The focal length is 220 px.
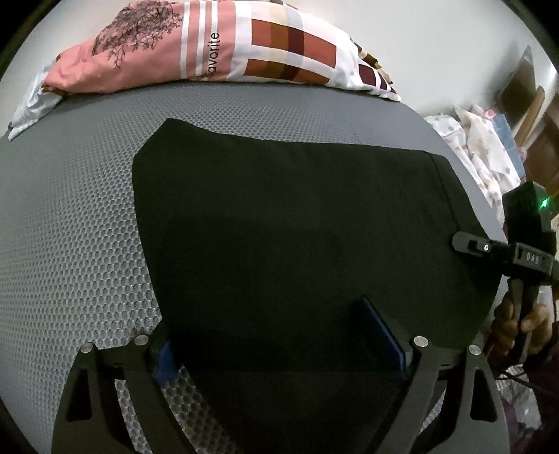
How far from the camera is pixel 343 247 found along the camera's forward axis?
0.143 metres

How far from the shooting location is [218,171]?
0.153 m

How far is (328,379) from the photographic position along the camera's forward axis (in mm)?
101

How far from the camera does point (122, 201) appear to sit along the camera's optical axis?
0.444ft

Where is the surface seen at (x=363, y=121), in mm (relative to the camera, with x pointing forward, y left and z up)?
(309, -144, 190)

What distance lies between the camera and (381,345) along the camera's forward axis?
8.4cm

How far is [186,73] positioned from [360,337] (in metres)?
0.370

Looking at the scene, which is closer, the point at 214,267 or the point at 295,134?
the point at 214,267

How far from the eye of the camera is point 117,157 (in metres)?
0.154

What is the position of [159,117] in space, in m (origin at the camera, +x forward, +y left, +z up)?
(0.194, 0.137, 0.133)

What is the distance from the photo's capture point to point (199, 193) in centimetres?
14.1

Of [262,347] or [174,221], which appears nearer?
[262,347]

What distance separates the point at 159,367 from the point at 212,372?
39 millimetres

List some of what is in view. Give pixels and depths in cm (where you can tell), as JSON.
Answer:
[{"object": "pants", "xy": [287, 217], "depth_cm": 14.5}, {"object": "grey mesh mattress", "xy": [70, 227]}]

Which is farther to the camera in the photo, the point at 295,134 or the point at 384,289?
the point at 295,134

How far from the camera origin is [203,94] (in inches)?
9.33

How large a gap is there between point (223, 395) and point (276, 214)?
0.117 meters

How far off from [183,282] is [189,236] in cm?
3.0
